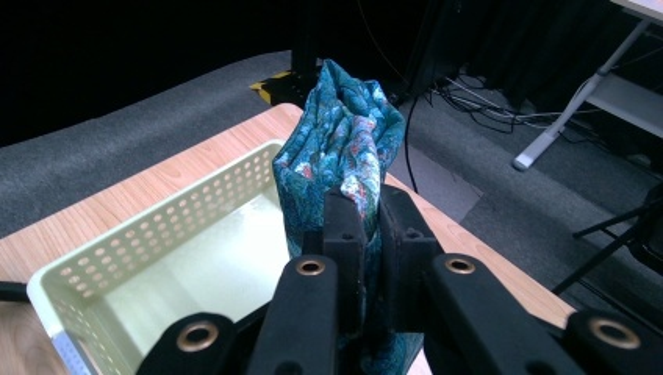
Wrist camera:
- i need the depth for the point at (x=555, y=117)
Roughly is fine.
- The picture puts the point at (x=555, y=117) at a depth of 1.8 metres.
- From the camera, how far is the point at (x=627, y=32)? Roughly is fine.
- By my estimate, the point at (x=627, y=32) is 1.5 metres from the camera.
- Can you measure the point at (x=424, y=174) to the point at (x=627, y=32)? Roughly is fine.
- The real-world distance between the point at (x=424, y=174) and the point at (x=627, y=32) is approximately 1.1 metres.
- distance from the point at (x=555, y=117) to the point at (x=516, y=249)? Roughly is fine.
- The Euclidean distance from the point at (x=555, y=117) to the point at (x=516, y=249) measures 1.0 metres.
- which is nearer, the point at (x=205, y=289) or the point at (x=574, y=253)
- Between the point at (x=205, y=289) and the point at (x=574, y=253), the one more in the foreground is the point at (x=205, y=289).
